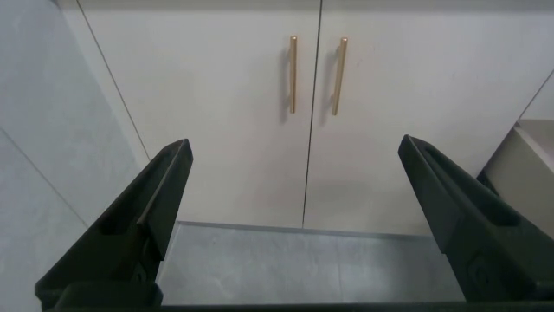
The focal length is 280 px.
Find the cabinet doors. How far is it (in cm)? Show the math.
Pixel: (390, 130)
Edges: (314, 112), (517, 118)
Size in the image = sqrt((517 - 314)^2 + (118 - 112)^2) = 203 px
True size ≈ 38.2 cm
Depth = focal length * true size / size in the image = 280 * 38.2 / 203 = 52.7 cm
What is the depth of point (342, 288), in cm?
82.8
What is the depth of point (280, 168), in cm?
67.4
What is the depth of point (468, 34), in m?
0.416
